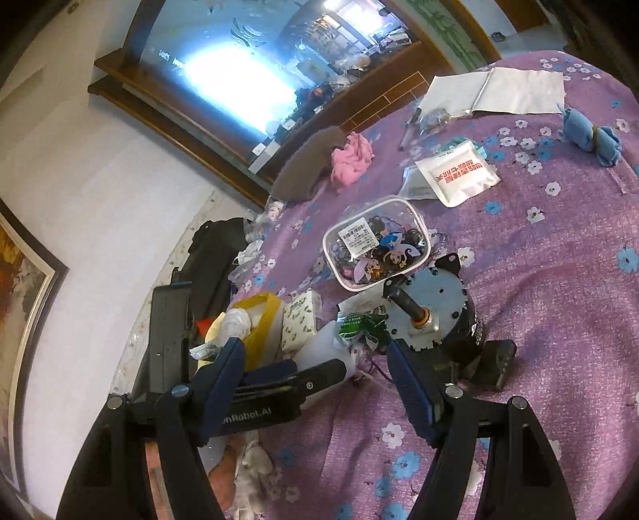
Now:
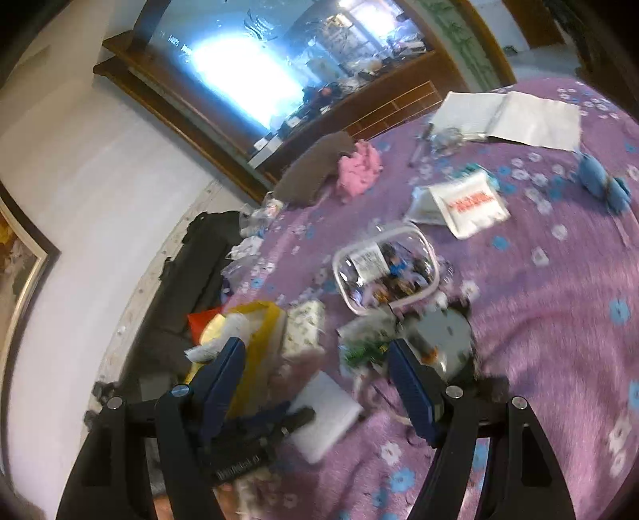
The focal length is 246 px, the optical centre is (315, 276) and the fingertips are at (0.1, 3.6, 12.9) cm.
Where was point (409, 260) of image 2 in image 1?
[399, 232]
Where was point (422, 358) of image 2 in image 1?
[414, 323]
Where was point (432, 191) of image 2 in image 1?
[420, 166]
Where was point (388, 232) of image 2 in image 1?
[375, 205]
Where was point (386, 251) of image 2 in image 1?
[375, 225]
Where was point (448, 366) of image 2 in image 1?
[441, 325]
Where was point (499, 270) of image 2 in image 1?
[493, 234]
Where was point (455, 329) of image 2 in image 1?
[447, 289]
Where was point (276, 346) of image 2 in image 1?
[276, 338]
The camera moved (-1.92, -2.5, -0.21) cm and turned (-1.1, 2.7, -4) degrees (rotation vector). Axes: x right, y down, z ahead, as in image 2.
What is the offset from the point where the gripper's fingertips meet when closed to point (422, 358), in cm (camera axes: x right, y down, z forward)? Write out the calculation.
Match in image 1: (414, 323)
Lens distortion: too large to triangulate
Estimated depth ≈ 14.3 cm
Right of the camera ≈ 7.0 cm
Down from the camera ≈ 5.4 cm
Offset = (right, down, depth) - fingertips = (7.0, 5.4, 14.3) - (0.1, 3.6, 12.9) = (6.9, 1.8, 1.4) cm
Would closing now pinch that exact spot? no
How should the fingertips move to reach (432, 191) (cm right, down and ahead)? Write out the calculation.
Match in image 1: (420, 166)
Lens distortion: too large to triangulate
Estimated depth ≈ 25.3 cm
Right of the camera ≈ 13.8 cm
Down from the camera ≈ -10.0 cm
Offset = (right, down, depth) - fingertips = (13.8, -10.0, 25.3) - (0.1, 3.6, 12.9) = (13.7, -13.6, 12.4) cm
Would closing now pinch that exact spot? no
